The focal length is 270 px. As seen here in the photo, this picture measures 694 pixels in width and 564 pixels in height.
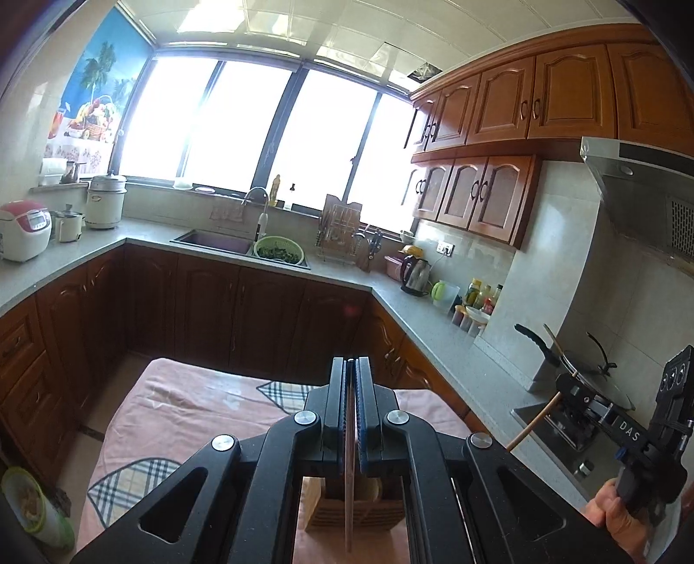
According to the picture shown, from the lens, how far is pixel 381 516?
252 millimetres

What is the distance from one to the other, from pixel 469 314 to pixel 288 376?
3.565 feet

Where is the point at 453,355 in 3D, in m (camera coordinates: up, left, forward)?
(-0.213, -0.371, 0.895)

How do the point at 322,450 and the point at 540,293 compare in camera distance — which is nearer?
the point at 322,450

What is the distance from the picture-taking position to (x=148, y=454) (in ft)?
0.88

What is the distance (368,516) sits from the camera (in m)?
0.25

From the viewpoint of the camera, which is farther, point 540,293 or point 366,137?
point 366,137

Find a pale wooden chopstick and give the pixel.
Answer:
(534, 423)

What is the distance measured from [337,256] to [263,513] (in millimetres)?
1753

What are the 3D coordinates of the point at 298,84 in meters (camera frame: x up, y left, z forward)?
(1.626, 0.397, 1.537)

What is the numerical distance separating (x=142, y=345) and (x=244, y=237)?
983 millimetres

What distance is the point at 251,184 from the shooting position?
1757 millimetres

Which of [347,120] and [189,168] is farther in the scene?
[347,120]

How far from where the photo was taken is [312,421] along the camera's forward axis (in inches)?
3.04

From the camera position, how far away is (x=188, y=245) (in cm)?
117.9

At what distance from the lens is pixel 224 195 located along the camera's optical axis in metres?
1.68

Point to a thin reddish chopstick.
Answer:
(348, 477)

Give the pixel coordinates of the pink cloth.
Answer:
(194,408)

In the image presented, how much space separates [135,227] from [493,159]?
6.680 ft

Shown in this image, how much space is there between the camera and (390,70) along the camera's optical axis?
1.40 metres

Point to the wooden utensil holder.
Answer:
[342, 503]
